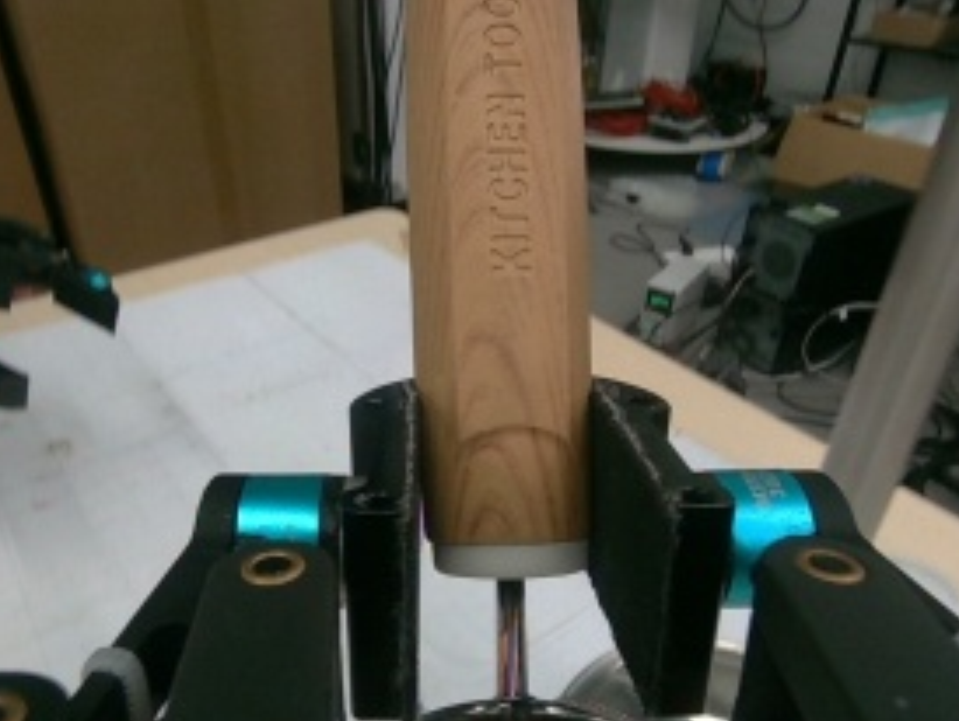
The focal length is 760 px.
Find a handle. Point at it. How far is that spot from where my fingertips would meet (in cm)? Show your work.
Where the fingertips would meet: pixel (482, 474), depth ≈ 11.2 cm
Handle: pixel (498, 190), depth ≈ 10.1 cm
Ahead = object depth - fingertip depth = 10.1 - 11.2 = -1.1 cm
Right of the fingertips ≈ 0.1 cm
Down from the fingertips ≈ -3.9 cm
Straight-line distance = sqrt(ahead^2 + right^2 + down^2) = sqrt((-1.1)^2 + 0.1^2 + (-3.9)^2) = 4.1 cm
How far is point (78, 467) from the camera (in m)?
0.47
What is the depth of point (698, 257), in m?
2.06
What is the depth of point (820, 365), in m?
1.69
